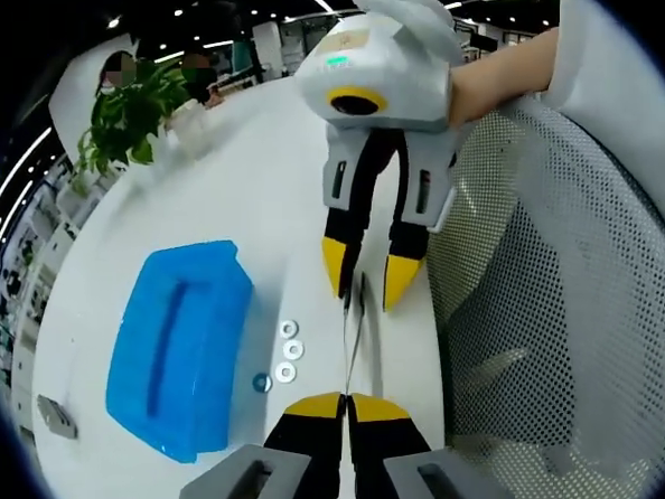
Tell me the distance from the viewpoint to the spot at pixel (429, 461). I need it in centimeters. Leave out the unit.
4.0

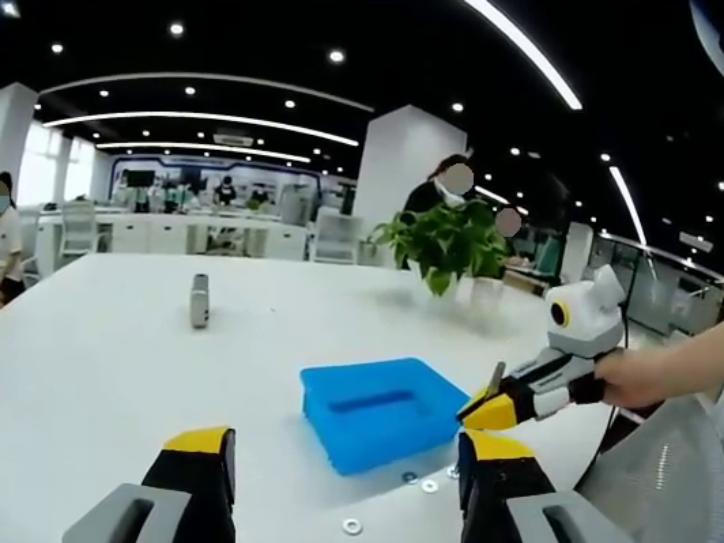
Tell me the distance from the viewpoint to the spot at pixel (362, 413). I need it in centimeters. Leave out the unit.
30.8

